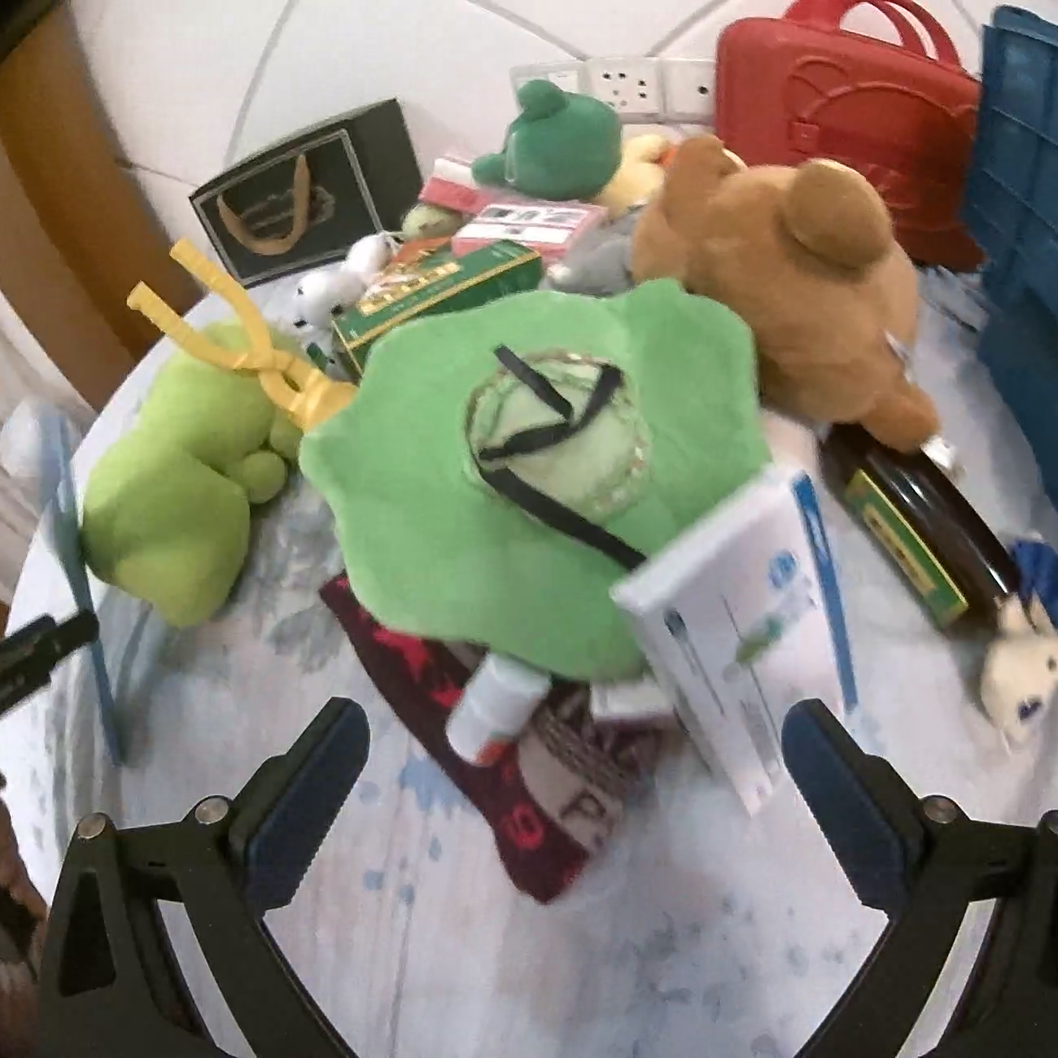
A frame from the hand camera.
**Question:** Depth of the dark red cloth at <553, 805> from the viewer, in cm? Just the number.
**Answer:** 15.7

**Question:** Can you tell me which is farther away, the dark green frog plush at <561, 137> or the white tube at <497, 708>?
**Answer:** dark green frog plush

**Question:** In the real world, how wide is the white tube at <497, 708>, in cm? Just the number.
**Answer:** 2.4

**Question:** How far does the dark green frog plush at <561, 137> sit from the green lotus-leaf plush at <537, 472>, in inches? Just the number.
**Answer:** 13.1

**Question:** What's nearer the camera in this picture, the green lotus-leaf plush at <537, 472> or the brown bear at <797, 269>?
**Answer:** brown bear

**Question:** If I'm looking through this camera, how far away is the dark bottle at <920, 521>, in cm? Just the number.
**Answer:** 18.3

